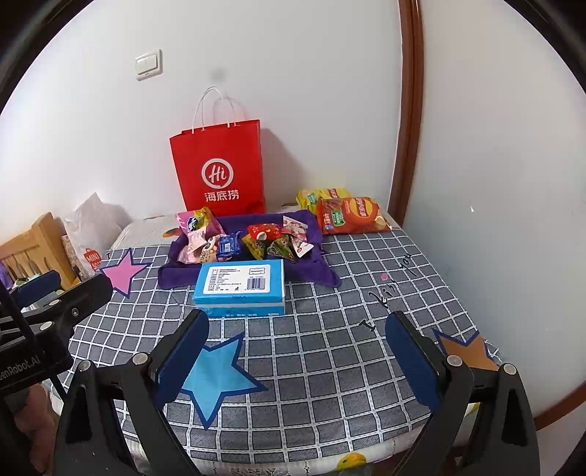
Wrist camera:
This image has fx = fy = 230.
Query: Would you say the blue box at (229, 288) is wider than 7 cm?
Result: yep
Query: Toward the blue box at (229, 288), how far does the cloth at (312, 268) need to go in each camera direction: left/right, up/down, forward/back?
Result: 14.2 cm to the left, 2.7 cm down and 7.8 cm back
